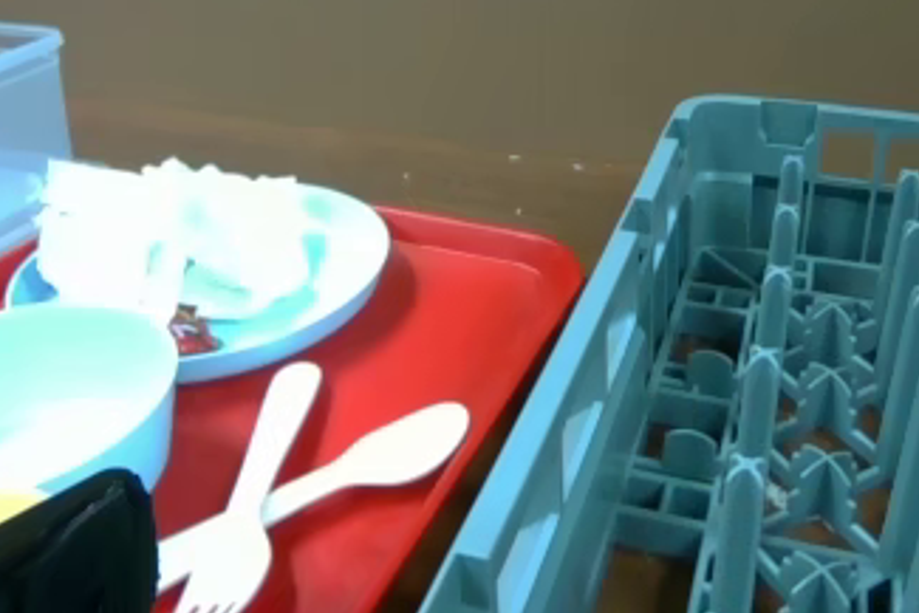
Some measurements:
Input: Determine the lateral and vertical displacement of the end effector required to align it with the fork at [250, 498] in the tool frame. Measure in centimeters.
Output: 12.5 left; 16.9 down
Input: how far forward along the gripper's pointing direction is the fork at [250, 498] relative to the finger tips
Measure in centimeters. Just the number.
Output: 17.8
